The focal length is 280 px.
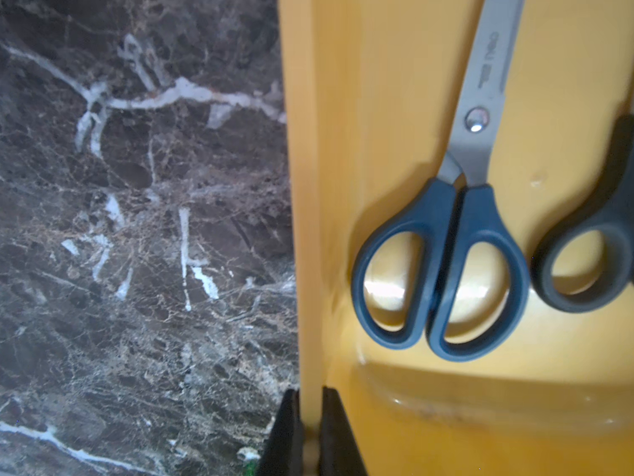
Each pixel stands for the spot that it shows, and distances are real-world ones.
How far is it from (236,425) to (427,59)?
20.9cm

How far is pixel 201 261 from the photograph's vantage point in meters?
0.143

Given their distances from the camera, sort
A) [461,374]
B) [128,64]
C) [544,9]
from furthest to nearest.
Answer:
[461,374] > [128,64] > [544,9]

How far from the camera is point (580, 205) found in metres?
0.113

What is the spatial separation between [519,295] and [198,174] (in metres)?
0.148

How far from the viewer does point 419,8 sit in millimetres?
100

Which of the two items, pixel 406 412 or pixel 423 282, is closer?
pixel 423 282

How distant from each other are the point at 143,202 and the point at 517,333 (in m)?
0.188

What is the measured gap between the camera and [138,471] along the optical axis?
0.213 metres

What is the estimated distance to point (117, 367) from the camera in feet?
0.587

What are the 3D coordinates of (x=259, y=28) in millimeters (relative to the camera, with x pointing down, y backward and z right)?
(-73, -107, -22)

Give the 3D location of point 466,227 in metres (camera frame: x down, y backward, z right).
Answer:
(-0.004, -0.114, 0.059)

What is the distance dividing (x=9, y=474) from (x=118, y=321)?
23.5cm

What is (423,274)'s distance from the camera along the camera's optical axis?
0.403ft

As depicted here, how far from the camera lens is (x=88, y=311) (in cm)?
16.7

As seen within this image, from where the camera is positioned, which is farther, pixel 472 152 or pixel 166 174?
pixel 166 174

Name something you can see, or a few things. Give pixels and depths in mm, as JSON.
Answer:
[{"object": "storage box", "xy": [550, 428], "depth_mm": 144}]

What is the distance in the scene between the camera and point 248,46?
110 mm
